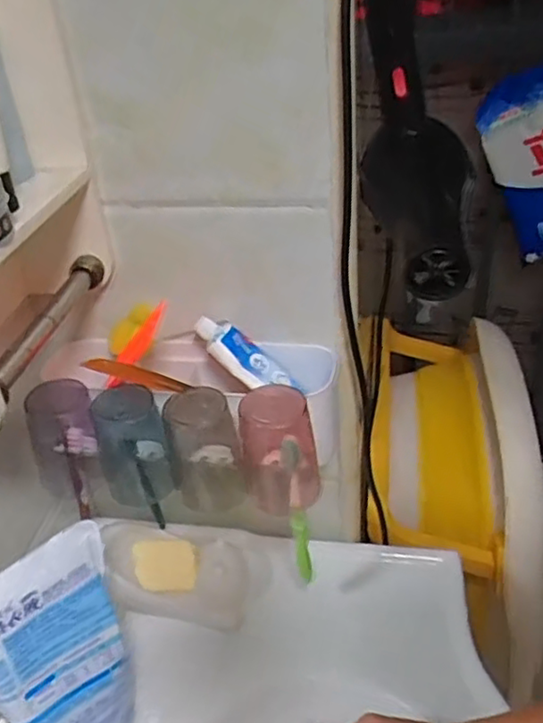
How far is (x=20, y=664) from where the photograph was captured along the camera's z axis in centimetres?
48.1

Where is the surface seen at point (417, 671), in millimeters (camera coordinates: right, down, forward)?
(138, 293, 639)

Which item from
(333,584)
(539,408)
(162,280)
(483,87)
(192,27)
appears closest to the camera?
(192,27)

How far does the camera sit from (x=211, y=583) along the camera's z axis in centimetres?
65.2

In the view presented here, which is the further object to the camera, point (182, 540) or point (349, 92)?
point (182, 540)

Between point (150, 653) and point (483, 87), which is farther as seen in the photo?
point (483, 87)

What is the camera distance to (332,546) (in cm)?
71.8

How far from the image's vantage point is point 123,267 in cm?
59.2

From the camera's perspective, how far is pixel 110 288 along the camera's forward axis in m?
0.61

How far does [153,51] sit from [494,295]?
901 millimetres

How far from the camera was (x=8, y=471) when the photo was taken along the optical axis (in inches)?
23.67

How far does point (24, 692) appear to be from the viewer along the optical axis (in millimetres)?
486

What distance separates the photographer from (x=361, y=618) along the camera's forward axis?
26.81 inches

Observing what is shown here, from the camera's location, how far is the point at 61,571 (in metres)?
0.50

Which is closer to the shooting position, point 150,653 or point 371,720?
point 371,720

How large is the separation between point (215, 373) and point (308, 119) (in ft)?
0.83

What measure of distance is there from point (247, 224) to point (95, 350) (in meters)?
0.21

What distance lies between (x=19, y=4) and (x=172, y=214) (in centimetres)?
19.4

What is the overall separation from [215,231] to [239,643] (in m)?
0.40

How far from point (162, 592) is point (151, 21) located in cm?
51.1

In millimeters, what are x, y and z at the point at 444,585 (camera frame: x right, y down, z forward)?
(177, 231, 692)

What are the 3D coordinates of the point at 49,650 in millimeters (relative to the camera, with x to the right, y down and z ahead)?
(-167, 217, 495)

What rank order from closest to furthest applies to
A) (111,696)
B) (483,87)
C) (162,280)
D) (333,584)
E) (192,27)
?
(192,27) < (111,696) < (162,280) < (333,584) < (483,87)
